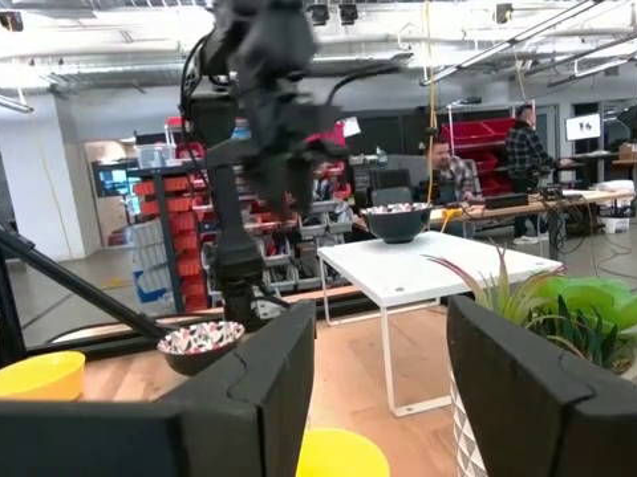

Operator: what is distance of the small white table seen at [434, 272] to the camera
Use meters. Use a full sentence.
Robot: The small white table seen at [434, 272] appears at a camera distance of 0.50 metres.
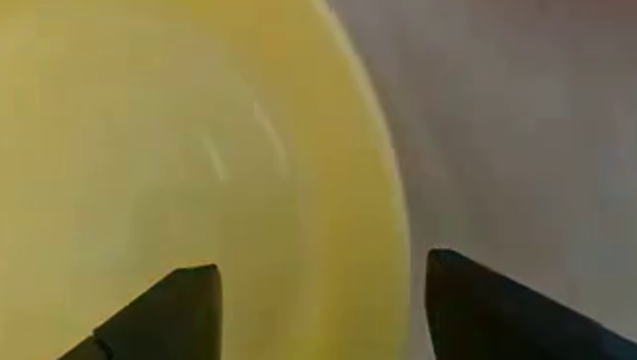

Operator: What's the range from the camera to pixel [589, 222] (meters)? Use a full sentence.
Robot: The distance between the lens and pixel [589, 222] is 0.12 metres.
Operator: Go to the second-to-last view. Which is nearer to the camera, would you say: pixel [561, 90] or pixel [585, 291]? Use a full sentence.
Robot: Looking at pixel [561, 90] and pixel [585, 291], what sits nearer the lens is pixel [585, 291].
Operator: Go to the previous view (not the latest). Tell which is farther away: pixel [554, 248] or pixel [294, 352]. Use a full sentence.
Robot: Measured from the camera, the farther of pixel [554, 248] and pixel [294, 352] is pixel [554, 248].
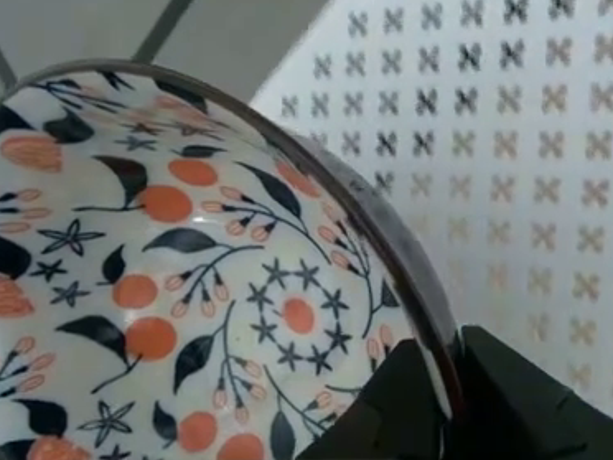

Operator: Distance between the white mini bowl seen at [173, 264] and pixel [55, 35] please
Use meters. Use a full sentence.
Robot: The 3D distance between the white mini bowl seen at [173, 264] and pixel [55, 35] comes to 1.96 metres.
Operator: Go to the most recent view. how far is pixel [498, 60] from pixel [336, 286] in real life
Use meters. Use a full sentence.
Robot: Going straight from pixel [336, 286] to pixel [498, 60] covers 0.07 metres.
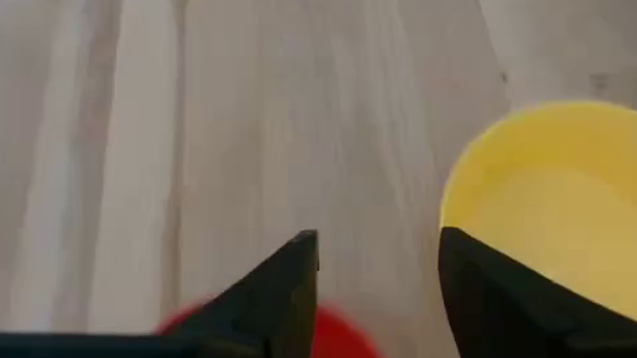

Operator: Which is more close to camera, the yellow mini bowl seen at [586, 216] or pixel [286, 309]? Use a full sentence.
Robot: Depth-wise, of the yellow mini bowl seen at [586, 216] and pixel [286, 309], the nearer is pixel [286, 309].
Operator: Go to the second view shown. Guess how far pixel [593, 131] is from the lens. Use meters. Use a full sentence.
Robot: Relative to the camera, pixel [593, 131] sits at a depth of 0.12 metres.
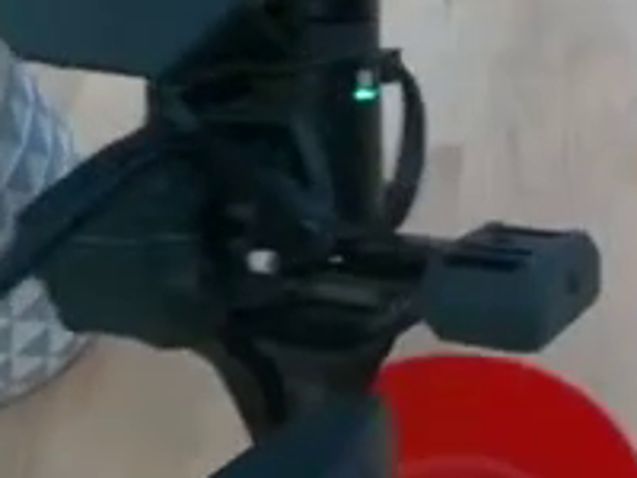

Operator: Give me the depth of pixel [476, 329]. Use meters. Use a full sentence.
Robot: The range from the camera to pixel [476, 329] is 0.26 metres.
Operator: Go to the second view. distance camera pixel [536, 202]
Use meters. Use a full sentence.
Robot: Looking through the camera, pixel [536, 202] is about 0.12 metres away.
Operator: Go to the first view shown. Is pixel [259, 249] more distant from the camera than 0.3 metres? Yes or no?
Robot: yes
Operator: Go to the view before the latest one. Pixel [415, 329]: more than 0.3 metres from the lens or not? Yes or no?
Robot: no
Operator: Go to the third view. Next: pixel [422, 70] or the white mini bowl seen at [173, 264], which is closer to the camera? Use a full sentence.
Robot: Pixel [422, 70] and the white mini bowl seen at [173, 264] differ in depth, and the closer of them is pixel [422, 70].
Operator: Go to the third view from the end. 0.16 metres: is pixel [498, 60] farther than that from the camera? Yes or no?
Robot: no
